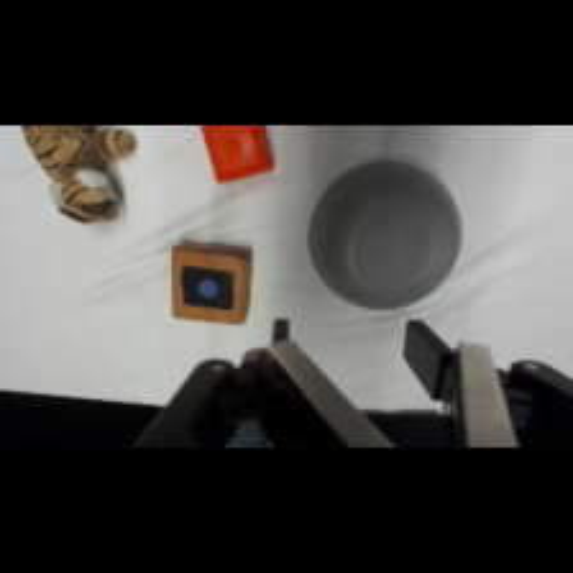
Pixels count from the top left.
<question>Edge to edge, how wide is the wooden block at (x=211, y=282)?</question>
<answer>Looks like 3.6 inches.</answer>
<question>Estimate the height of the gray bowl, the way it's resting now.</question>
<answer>I'd say 2.7 inches.</answer>
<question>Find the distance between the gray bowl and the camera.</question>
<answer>Approximately 12.2 inches.</answer>
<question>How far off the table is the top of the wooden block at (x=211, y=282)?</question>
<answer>It reaches 1.4 inches.</answer>
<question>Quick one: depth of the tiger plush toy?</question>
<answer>Approximately 12.1 inches.</answer>
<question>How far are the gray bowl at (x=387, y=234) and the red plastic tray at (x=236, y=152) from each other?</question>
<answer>Around 6.7 inches, point to point.</answer>
